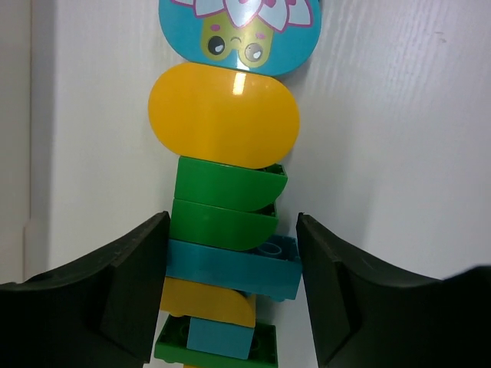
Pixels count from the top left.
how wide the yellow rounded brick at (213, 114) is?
~3.7 cm.
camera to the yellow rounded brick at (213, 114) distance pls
~12.1 cm.
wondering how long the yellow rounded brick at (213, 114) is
~6.2 cm.
